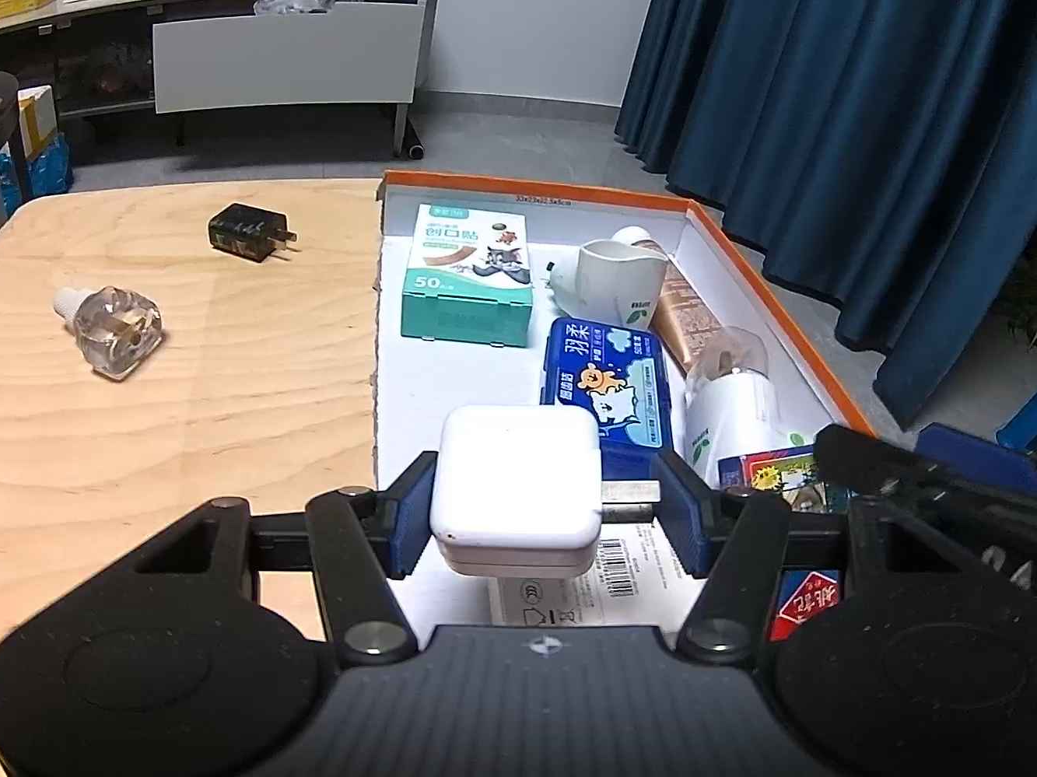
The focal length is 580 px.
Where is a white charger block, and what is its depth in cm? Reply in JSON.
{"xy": [515, 485], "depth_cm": 12.8}
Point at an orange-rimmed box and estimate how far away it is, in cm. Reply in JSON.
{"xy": [768, 303], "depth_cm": 34.6}
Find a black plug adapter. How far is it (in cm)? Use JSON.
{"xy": [249, 232], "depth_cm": 33.8}
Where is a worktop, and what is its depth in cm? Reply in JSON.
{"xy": [163, 423], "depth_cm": 23.4}
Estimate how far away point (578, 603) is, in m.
0.19
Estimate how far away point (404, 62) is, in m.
1.18
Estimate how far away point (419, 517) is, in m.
0.12
